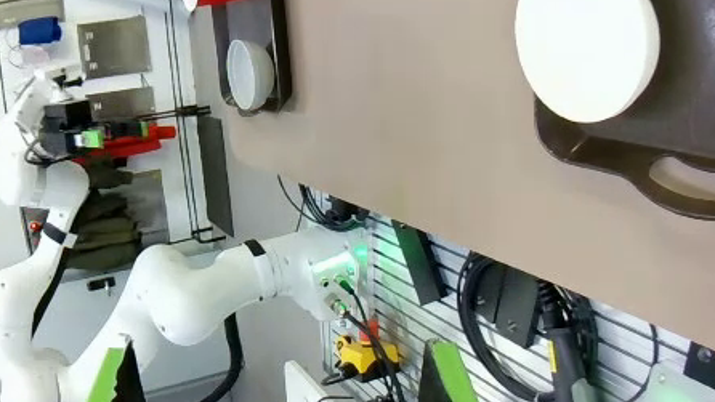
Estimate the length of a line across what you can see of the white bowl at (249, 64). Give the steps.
Actual span ~ 10.7 cm
Opposite edges: (250, 42), (250, 109)
Span in the image = 109 - 42 = 67 px
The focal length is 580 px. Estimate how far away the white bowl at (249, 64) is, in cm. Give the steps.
Depth = focal length * actual span / span in the image = 580 * 10.7 / 67 = 92.6 cm
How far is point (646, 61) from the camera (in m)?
0.29
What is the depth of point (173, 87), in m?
4.28
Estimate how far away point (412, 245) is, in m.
0.88
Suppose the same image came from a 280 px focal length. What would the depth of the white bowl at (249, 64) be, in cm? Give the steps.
Depth = focal length * actual span / span in the image = 280 * 10.7 / 67 = 44.7 cm
